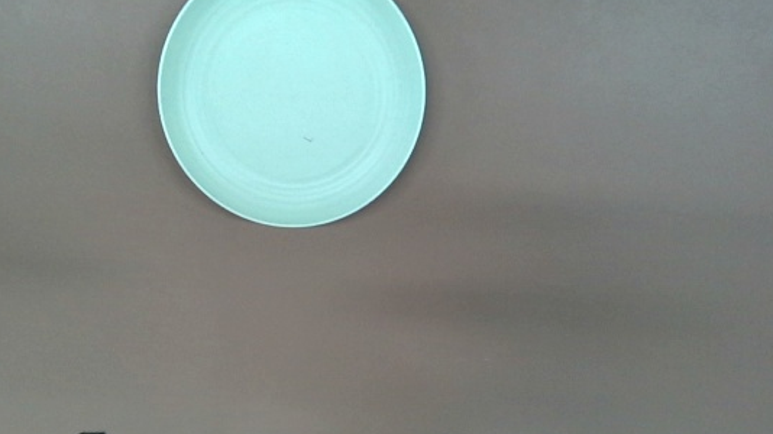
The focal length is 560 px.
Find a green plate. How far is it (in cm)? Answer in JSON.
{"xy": [293, 90], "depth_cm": 49.0}
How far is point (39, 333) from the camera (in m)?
0.567
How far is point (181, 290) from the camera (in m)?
0.552
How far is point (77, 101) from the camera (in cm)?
49.9
